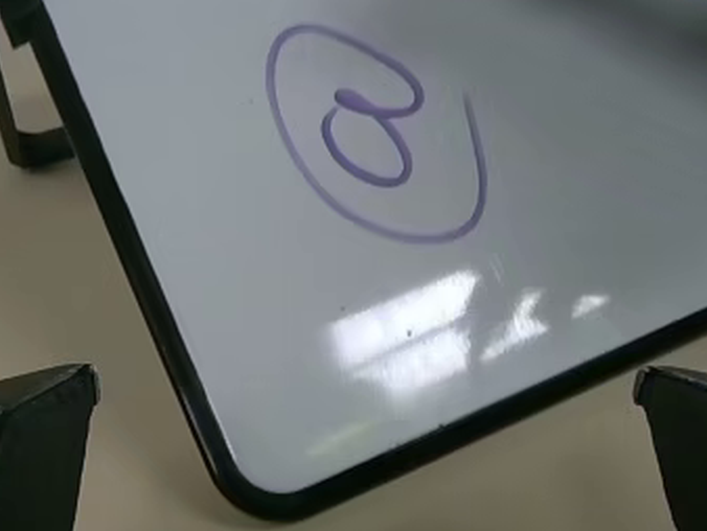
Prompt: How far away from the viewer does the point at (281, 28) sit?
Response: 0.179 m

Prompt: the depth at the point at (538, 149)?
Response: 0.181 m

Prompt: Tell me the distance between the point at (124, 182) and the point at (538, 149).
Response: 0.087 m

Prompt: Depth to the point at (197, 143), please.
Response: 0.166 m

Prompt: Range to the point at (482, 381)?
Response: 0.160 m

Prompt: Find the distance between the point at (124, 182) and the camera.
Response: 0.160 m

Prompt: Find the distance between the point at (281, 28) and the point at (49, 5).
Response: 0.048 m

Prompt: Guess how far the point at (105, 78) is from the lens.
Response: 0.166 m

